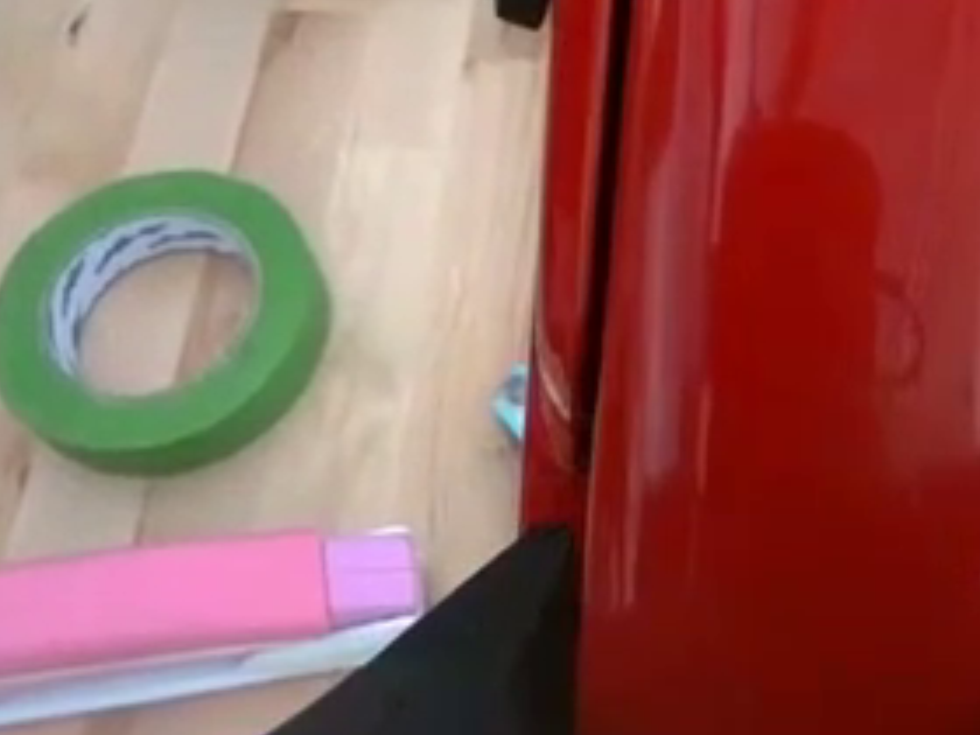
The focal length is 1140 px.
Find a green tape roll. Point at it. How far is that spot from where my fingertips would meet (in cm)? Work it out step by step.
Where the fingertips would meet: pixel (753, 566), depth: about 10.9 cm
Green tape roll: pixel (173, 211), depth: about 44.3 cm
Ahead = object depth - fingertip depth = 44.3 - 10.9 = 33.4 cm
Right of the fingertips: about -19.5 cm
Down from the fingertips: about -8.2 cm
Straight-line distance = sqrt(ahead^2 + right^2 + down^2) = sqrt(33.4^2 + (-19.5)^2 + (-8.2)^2) = 39.5 cm
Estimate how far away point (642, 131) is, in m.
0.077
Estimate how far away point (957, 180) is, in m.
0.074
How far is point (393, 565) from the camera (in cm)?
35.6
